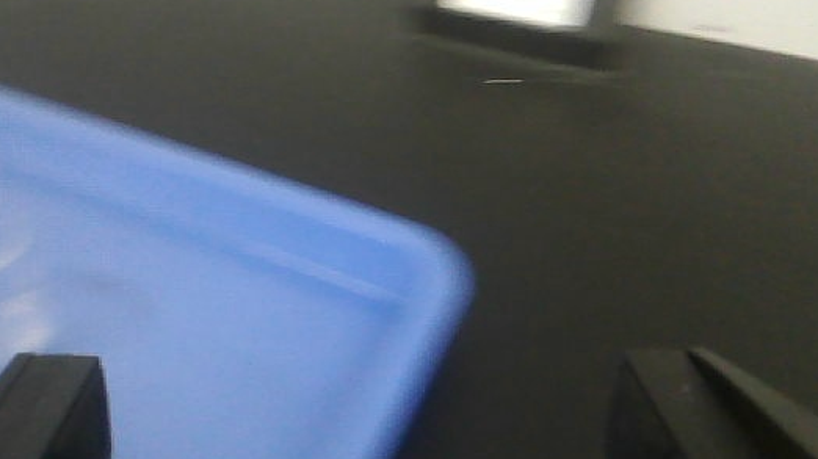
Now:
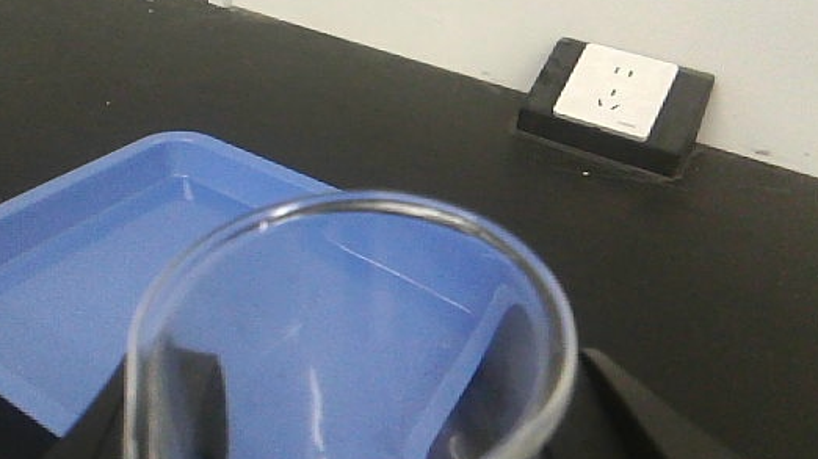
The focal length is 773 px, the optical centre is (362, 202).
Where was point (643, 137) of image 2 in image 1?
[560, 24]
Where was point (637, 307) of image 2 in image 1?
[581, 252]
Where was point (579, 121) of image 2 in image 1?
[481, 13]
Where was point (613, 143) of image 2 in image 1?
[527, 36]
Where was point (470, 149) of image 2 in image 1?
[352, 65]
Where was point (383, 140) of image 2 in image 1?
[239, 67]
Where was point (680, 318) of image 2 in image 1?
[637, 259]
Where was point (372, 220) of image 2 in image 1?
moved
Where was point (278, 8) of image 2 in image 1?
out of view
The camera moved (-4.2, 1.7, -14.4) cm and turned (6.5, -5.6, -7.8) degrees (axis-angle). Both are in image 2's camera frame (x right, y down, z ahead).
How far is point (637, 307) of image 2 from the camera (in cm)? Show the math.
Same point in image 1: (581, 252)
Lens distortion: small
With the camera's turn undone = (581, 252) rotated by (-6.5, 5.6, 7.8) degrees = (654, 380)
Parallax in y = 380 - 307 = 73 px
Pixels from centre = 380 - 202 = 178 px
Depth = (focal length · move down - pixels from centre · move ahead) / parallax = (773 · 1.7 - 178 · (-14.4)) / 73 = (1314.1 - (-2563.2)) / 73 = 3877.3 / 73 = 53.1 cm
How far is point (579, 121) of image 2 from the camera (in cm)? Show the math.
Same point in image 1: (481, 13)
Lens distortion: small
With the camera's turn undone = (481, 13) rotated by (-6.5, 5.6, 7.8) degrees = (575, 124)
Parallax in x = 575 - 579 = -4 px, too small to triangulate
Depth ≈ 70.6 cm
